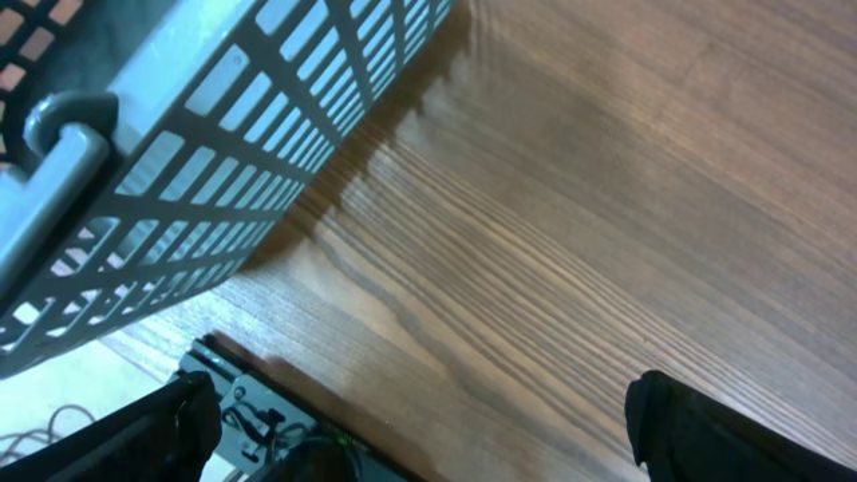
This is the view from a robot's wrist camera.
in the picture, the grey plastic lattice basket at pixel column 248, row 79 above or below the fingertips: above
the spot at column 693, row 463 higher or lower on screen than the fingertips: lower
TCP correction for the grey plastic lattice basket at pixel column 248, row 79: left: 6.5 cm / up: 5.6 cm
